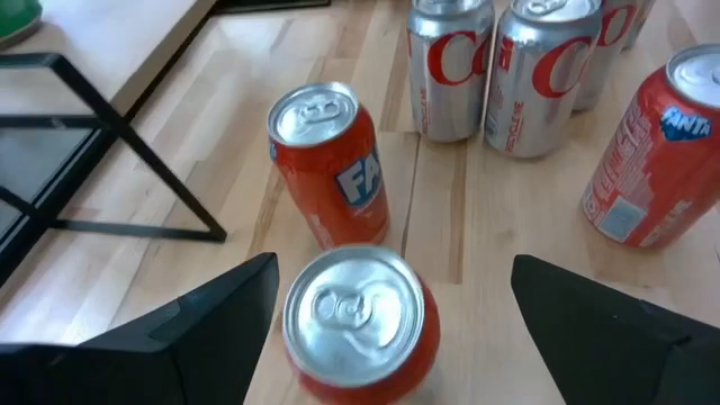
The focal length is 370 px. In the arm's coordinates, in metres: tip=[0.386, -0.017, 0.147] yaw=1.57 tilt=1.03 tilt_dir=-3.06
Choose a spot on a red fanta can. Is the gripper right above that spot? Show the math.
Red fanta can: pixel (354, 321)
Where the gripper would land: (403, 312)
Error right in the picture ≈ -0.018 m
Error up in the picture ≈ -0.002 m
Picture right, in the arm's axes = (cos(yaw), sin(yaw)) = (cos(1.57), sin(1.57)) = (0.001, 1.000)
Picture up, in the arm's axes = (-sin(yaw), cos(yaw)) = (-1.000, 0.001)
Move = error right × picture right + error up × picture up = -0.018 × (0.001, 1.000) + (-0.002) × (-1.000, 0.001) = (0.002, -0.018) m
New position = tip + move = (0.386, -0.017) + (0.002, -0.018) = (0.388, -0.035) m
Distance to move = √(0.002² + (-0.018)²) = 0.018 m
Lined up (within 0.02 m)? 0.018 < 0.02, so yes
